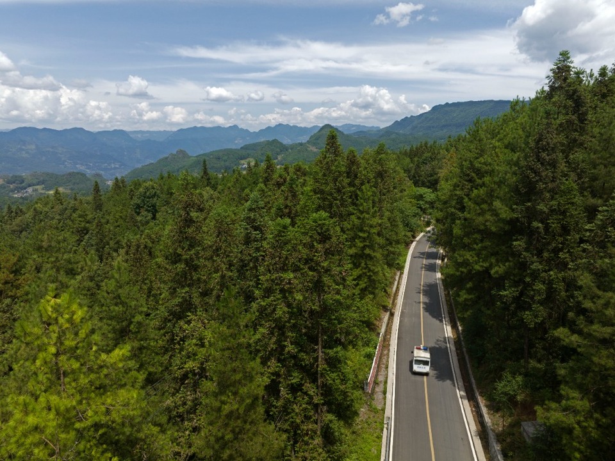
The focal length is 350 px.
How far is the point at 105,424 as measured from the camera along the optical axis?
1051cm

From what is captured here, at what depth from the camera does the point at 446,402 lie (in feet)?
80.1

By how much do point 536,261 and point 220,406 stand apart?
1884 centimetres

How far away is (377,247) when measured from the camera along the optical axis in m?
31.1

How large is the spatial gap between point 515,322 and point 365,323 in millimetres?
13800

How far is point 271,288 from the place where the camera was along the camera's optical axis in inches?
770

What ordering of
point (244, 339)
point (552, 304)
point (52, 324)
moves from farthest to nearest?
point (552, 304)
point (244, 339)
point (52, 324)

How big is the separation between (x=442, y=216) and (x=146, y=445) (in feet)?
116

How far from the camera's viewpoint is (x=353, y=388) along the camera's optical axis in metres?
21.6

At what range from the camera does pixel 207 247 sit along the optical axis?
21.2 metres

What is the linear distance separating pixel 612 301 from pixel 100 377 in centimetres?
1881

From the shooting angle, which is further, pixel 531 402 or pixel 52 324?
pixel 531 402

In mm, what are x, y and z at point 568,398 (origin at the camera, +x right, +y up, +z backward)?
(11301, -7266, -14984)

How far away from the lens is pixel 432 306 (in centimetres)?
3994

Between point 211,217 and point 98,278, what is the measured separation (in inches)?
670

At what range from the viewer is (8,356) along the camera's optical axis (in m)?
22.3

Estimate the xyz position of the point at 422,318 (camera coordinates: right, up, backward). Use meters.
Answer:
(12.34, -9.49, -37.16)

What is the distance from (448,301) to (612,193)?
76.9ft

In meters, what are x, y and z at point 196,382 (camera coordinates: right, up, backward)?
(-6.14, -8.38, -19.11)

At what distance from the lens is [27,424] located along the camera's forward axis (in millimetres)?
8781

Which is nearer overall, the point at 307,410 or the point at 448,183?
the point at 307,410

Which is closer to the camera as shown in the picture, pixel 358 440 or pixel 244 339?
pixel 244 339

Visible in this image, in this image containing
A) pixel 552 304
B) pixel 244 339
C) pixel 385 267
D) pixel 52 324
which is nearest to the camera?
pixel 52 324
